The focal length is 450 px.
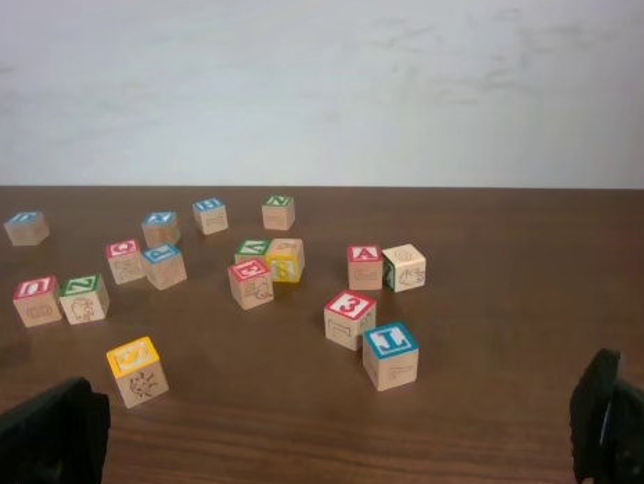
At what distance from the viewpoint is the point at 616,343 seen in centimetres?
34.2

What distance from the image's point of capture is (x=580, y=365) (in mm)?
324

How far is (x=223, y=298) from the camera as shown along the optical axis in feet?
1.365

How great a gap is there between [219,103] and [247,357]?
37.3 centimetres

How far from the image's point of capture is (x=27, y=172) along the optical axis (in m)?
0.683

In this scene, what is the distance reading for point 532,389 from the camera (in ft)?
1.009

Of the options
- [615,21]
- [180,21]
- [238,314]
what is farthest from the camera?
[180,21]

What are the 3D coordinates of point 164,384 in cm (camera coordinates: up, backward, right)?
(-10.2, -31.9, -11.3)

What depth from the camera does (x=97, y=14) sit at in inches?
21.82

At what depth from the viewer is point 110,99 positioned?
60.8 centimetres

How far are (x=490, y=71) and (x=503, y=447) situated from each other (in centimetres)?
42.7

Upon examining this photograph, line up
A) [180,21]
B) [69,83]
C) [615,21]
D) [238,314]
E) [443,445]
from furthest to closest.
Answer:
[69,83] > [180,21] > [615,21] > [238,314] > [443,445]

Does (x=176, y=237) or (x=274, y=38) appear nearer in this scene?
(x=176, y=237)

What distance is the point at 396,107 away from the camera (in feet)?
1.857

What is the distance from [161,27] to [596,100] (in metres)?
0.535

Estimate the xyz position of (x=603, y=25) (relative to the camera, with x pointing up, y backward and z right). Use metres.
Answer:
(0.239, -0.493, 0.310)

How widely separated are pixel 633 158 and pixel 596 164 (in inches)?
1.70

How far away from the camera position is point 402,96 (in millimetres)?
558

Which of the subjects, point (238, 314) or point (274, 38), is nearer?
point (238, 314)

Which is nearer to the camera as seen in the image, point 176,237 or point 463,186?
point 176,237

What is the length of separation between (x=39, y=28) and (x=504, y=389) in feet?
2.206

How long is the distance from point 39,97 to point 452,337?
627 millimetres

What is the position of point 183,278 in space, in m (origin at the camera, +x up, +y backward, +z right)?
(-0.036, -0.446, -0.138)
